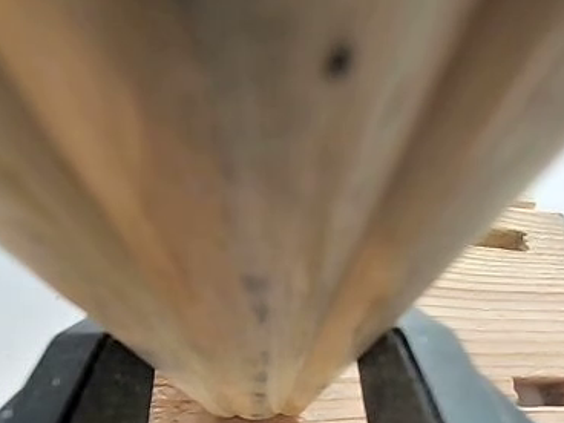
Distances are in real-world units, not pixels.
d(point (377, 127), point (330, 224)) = 12 mm
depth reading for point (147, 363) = 77 mm
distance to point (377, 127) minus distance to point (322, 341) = -22 mm
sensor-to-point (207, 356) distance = 68 mm
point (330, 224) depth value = 53 mm
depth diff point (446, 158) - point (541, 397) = -73 mm
